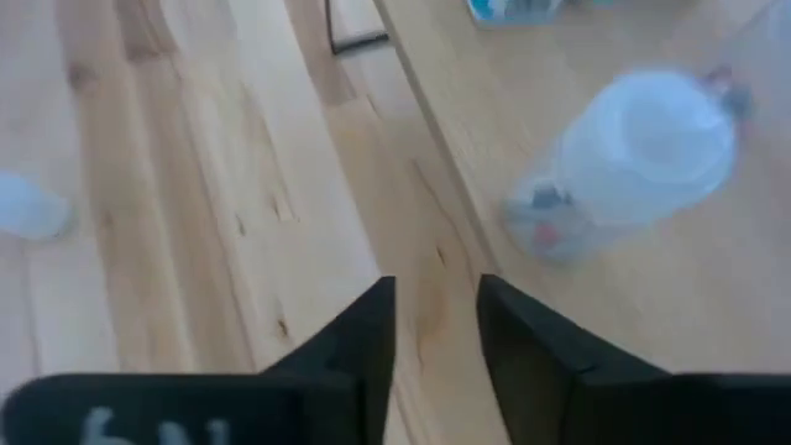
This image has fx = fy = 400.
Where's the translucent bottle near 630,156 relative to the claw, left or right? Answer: right
